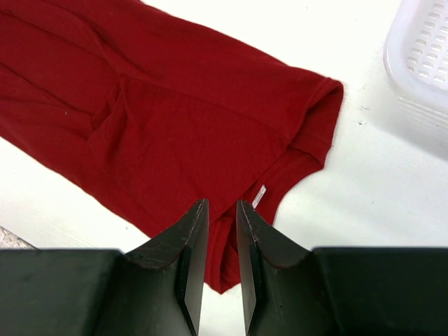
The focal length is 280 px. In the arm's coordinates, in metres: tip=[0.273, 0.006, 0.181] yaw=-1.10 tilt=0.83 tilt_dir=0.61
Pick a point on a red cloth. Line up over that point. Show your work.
Red cloth: at (156, 111)
Where the gripper would land: (246, 179)
Gap right in the picture ≈ -0.109 m
Gap up in the picture ≈ 0.082 m
Picture right, in the arm's axes = (cos(yaw), sin(yaw)) = (cos(-1.10), sin(-1.10)) = (0.454, -0.891)
Picture up, in the arm's axes = (-sin(yaw), cos(yaw)) = (0.891, 0.454)
Move = gap right · picture right + gap up · picture up = -0.109 · (0.454, -0.891) + 0.082 · (0.891, 0.454) = (0.024, 0.134) m
Target = tip + move = (0.273, 0.006) + (0.024, 0.134) = (0.297, 0.140) m
Distance to move = √(0.024² + 0.134²) = 0.136 m
Lined up before moving (within 0.02 m)? 0.136 ≥ 0.02, so no
